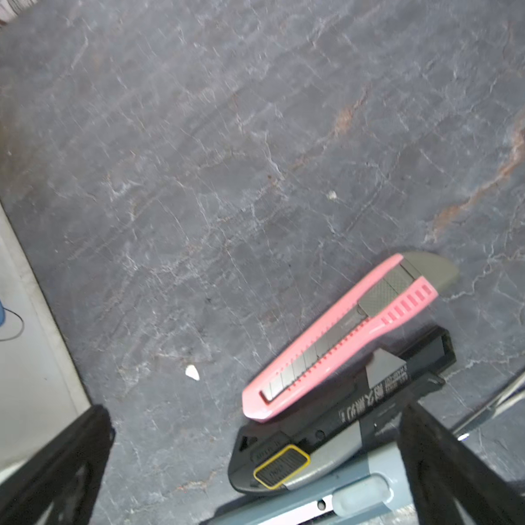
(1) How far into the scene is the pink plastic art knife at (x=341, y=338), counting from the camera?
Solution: 19.8 centimetres.
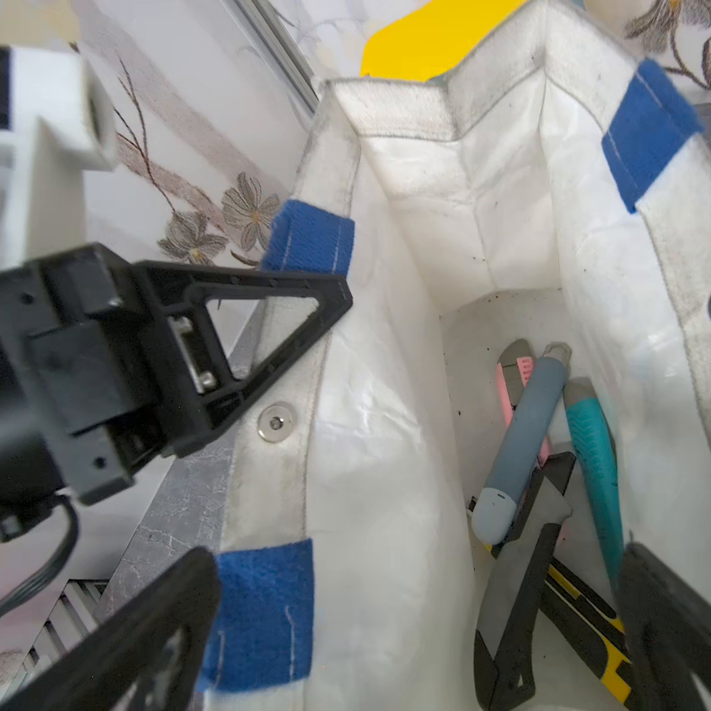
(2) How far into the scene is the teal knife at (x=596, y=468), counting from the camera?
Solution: 28.2 centimetres.
